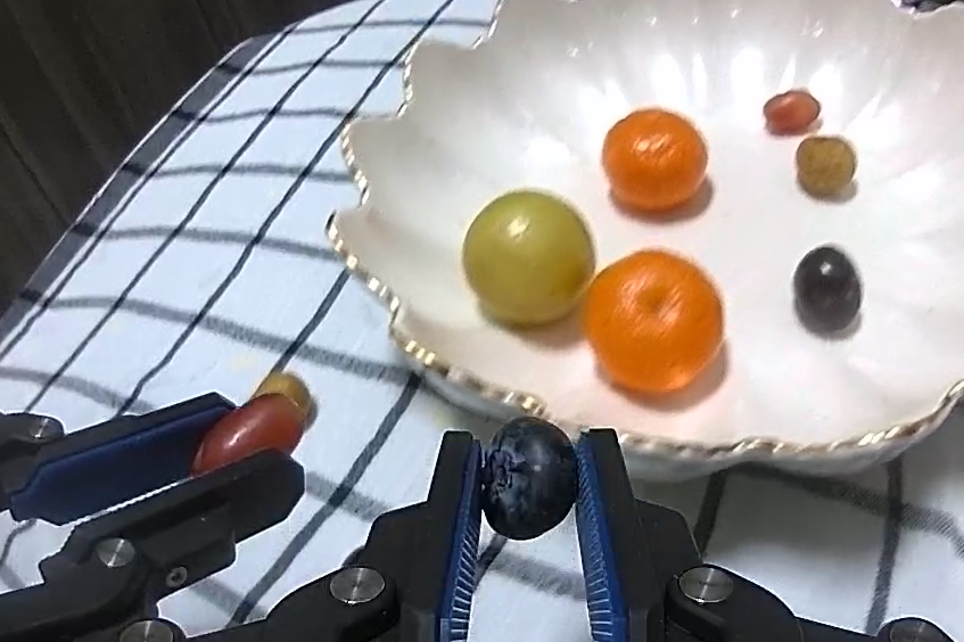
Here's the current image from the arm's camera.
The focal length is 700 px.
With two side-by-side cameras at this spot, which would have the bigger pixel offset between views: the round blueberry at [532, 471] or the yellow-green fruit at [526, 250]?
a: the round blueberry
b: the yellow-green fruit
a
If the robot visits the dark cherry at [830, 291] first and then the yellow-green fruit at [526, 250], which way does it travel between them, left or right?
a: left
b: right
a
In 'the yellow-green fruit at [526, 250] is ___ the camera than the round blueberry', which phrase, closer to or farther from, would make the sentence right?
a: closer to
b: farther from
b
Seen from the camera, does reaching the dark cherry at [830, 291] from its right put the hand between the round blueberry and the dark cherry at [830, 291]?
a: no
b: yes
a
